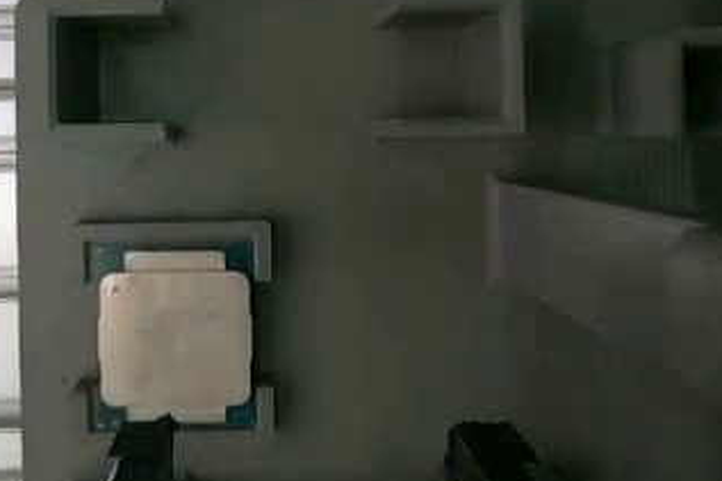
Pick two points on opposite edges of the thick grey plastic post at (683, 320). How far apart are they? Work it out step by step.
Physical size ≈ 2.6 cm
Opposite edges: (674, 380), (699, 220)
Size in pixels = √((699 - 674)² + (380 - 220)²) = 162 px
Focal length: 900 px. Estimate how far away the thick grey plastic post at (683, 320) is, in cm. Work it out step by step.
Depth = focal length × physical size / size in pixels = 900 × 2.6 / 162 = 14.4 cm
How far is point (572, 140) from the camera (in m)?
0.273
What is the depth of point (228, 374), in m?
0.254
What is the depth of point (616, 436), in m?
0.272
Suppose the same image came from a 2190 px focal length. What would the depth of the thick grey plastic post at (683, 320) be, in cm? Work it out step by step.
Depth = focal length × physical size / size in pixels = 2190 × 2.6 / 162 = 35.1 cm
